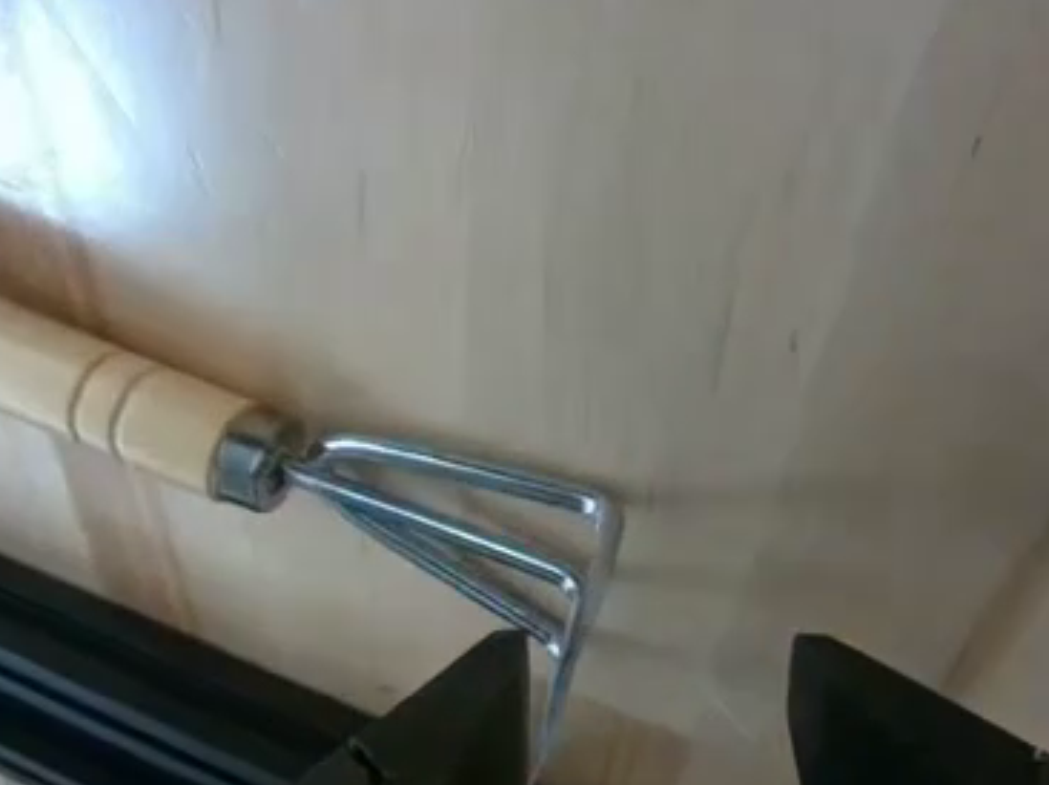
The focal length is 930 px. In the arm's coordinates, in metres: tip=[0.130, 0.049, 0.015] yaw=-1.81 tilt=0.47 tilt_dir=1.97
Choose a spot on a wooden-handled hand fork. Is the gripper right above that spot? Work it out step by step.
Wooden-handled hand fork: pixel (144, 416)
Where the gripper would land: (725, 539)
Offset right in the picture: about -0.087 m
Offset up in the picture: about 0.010 m
Picture right, in the arm's axes = (cos(yaw), sin(yaw)) = (cos(-1.81), sin(-1.81)) = (-0.237, -0.972)
Picture up, in the arm's axes = (-sin(yaw), cos(yaw)) = (0.972, -0.237)
Move = offset right * picture right + offset up * picture up = -0.087 * (-0.237, -0.972) + 0.010 * (0.972, -0.237) = (0.030, 0.082) m
New position = tip + move = (0.130, 0.049) + (0.030, 0.082) = (0.160, 0.131) m
Length of the move = sqrt(0.030^2 + 0.082^2) = 0.087 m
Lined up (within 0.02 m)? 0.087 >= 0.02, so no
